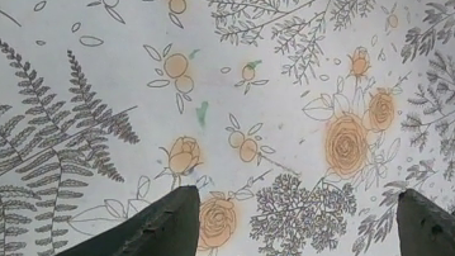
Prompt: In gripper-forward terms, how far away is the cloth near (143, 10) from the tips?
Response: 10.9 centimetres

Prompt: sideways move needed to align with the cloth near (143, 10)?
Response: left 7.2 centimetres

